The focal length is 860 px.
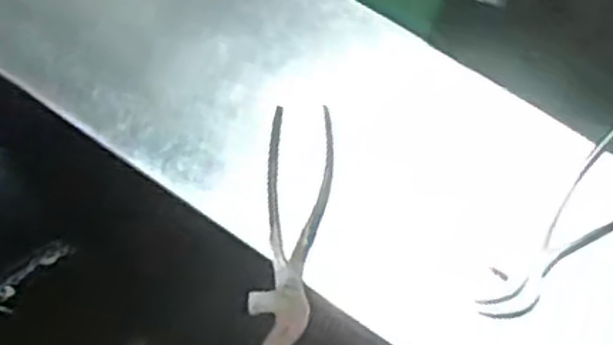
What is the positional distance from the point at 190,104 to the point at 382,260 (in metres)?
0.216

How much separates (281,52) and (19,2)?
0.246 m

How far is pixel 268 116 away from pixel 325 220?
0.350ft

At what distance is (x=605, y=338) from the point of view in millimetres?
607

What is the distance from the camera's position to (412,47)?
0.726 m

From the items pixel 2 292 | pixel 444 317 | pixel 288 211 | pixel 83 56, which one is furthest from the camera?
pixel 2 292

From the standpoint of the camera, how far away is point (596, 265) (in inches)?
24.69

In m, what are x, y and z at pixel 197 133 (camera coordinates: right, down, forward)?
(-0.086, -0.032, 0.738)

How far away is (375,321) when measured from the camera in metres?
0.631

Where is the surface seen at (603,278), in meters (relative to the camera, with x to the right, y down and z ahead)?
(0.222, 0.081, 0.623)

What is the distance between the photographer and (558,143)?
26.47 inches

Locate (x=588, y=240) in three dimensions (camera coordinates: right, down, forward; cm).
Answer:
(21.3, 5.2, 63.3)

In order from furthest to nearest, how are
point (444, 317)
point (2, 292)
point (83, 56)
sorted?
1. point (2, 292)
2. point (83, 56)
3. point (444, 317)

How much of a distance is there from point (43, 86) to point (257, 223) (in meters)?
0.224

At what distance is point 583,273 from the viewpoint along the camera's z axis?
627 mm

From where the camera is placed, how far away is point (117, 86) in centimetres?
76.3

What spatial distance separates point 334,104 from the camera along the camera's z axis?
0.711 meters

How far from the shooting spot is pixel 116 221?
1.138 meters

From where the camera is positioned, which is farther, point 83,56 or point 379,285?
point 83,56

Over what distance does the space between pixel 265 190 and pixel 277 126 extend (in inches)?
2.15

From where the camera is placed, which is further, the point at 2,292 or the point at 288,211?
the point at 2,292

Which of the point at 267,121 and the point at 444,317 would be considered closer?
the point at 444,317

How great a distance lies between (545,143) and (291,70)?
0.219m
